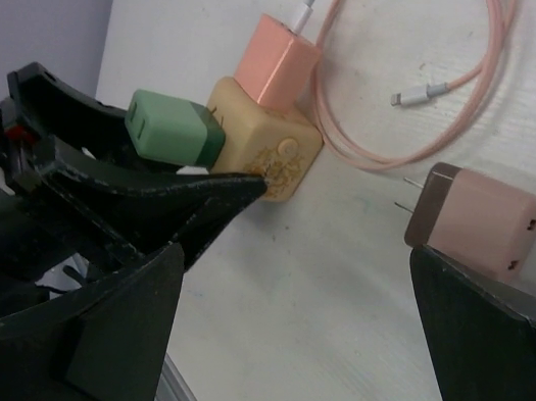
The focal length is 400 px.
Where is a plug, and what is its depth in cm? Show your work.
Location: (486, 222)
Edges: (419, 199), (532, 244)
Span in pixels = √((532 − 419)² + (244 − 199)²) = 122 px
Real span ≈ 4.8 cm
Distance from the camera = focal length × real span ÷ span in pixels = 400 × 4.8 ÷ 122 = 15.7 cm
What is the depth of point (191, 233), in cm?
22.7
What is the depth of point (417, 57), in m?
0.213
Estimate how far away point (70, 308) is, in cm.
8.6
